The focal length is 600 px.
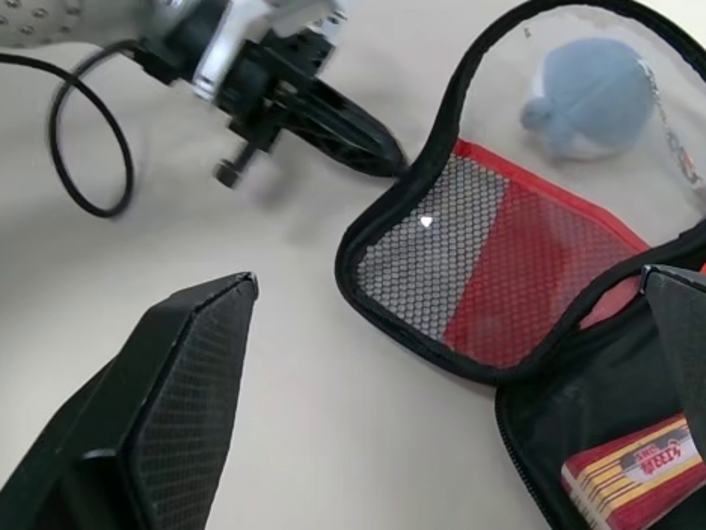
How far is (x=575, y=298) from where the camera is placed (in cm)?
27.0

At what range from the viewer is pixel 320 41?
31.5 centimetres

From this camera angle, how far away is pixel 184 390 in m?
0.074

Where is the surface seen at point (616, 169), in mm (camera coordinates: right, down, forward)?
(163, -59, 356)

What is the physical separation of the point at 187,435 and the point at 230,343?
0.071ft

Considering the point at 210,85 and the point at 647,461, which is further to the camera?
the point at 210,85

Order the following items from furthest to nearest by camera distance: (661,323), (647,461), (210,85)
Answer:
(210,85), (647,461), (661,323)

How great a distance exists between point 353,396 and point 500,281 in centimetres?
9.3

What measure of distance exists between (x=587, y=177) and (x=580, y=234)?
2.52 inches

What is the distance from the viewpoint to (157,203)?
0.344 metres

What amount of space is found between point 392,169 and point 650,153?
167mm

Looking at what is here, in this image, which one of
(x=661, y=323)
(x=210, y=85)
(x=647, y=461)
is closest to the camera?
(x=661, y=323)

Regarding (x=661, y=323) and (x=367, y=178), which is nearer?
(x=661, y=323)

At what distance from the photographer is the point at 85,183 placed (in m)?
0.356

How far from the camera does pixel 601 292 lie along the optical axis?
0.869 feet

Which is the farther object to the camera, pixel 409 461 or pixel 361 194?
pixel 361 194

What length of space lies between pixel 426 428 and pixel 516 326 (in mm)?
66

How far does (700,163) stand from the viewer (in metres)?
0.359

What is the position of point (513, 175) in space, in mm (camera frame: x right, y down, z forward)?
(90, -50, 329)

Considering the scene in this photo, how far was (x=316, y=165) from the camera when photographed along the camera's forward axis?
368 millimetres

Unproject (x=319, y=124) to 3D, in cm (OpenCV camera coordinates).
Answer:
(-1.9, -7.8, 32.9)

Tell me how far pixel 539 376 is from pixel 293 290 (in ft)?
0.408

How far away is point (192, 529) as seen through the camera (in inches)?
3.05
